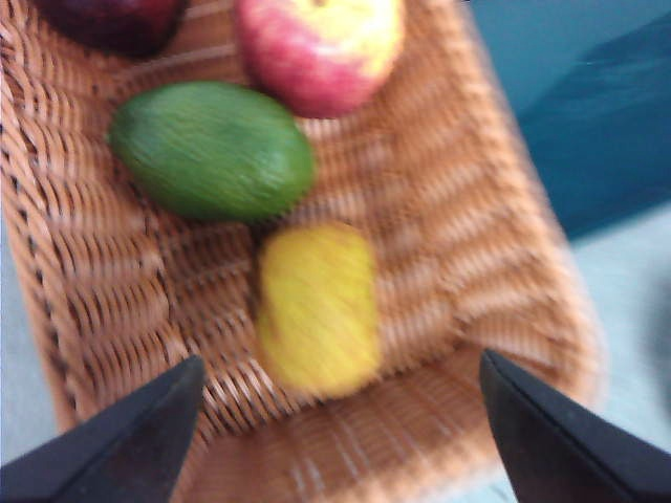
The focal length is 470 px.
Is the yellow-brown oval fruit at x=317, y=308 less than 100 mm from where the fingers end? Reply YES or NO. YES
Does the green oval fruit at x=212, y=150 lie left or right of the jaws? left
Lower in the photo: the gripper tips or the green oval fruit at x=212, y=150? the gripper tips
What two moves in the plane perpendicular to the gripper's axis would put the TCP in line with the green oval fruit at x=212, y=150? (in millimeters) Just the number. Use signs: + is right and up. [-52, 43]
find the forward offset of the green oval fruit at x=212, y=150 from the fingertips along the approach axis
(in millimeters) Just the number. 82
